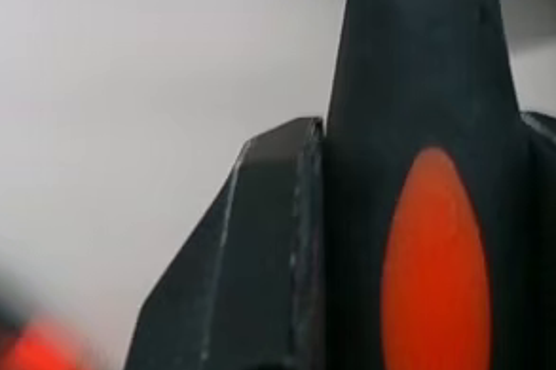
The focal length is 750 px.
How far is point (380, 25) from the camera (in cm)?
8.0
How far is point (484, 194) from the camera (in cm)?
7.5
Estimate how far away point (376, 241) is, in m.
0.075
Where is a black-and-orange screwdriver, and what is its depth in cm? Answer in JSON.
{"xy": [429, 205], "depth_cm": 7.4}
